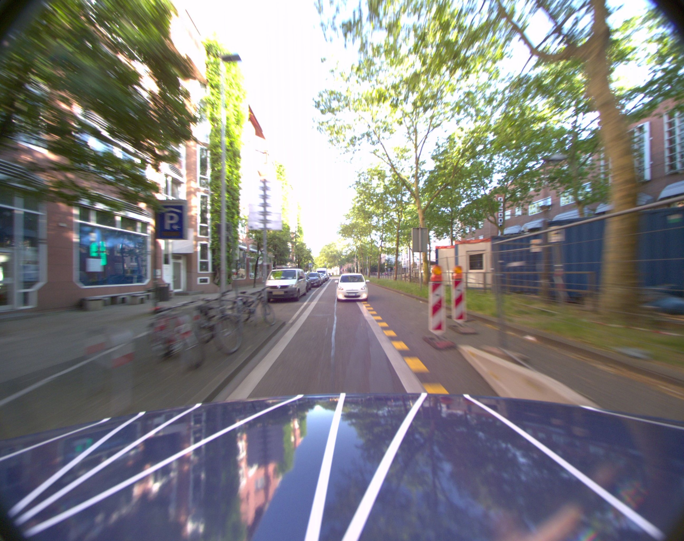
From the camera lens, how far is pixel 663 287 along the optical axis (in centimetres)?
622

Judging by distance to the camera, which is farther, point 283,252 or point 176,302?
point 283,252

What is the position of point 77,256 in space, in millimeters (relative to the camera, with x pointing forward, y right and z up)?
(10475, -11599, 738)

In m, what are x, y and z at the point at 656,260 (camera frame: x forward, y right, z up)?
(6.30, 8.21, 0.34)

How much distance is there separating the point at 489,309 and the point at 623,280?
3.60 metres

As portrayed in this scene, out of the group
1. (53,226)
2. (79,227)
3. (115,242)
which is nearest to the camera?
(53,226)

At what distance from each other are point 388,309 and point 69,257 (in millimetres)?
13663

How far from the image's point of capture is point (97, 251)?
11270 millimetres

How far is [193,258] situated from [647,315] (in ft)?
69.9

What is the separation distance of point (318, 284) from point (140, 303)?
1533 cm

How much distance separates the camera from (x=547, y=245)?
7105mm

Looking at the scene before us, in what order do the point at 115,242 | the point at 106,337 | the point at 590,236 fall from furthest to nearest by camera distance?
the point at 115,242 > the point at 590,236 > the point at 106,337

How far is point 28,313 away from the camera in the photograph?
860 centimetres

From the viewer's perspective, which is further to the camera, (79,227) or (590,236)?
(79,227)

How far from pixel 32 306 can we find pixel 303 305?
391 inches

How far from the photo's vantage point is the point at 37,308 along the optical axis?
8.83 m

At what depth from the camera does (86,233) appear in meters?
10.8

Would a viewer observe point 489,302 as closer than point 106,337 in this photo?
No

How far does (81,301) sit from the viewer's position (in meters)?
10.3

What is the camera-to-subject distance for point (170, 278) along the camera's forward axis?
51.9 ft

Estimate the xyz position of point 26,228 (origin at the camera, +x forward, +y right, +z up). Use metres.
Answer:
(8.84, -11.67, 1.65)

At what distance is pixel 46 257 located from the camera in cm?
915

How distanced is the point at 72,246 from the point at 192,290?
7560 mm
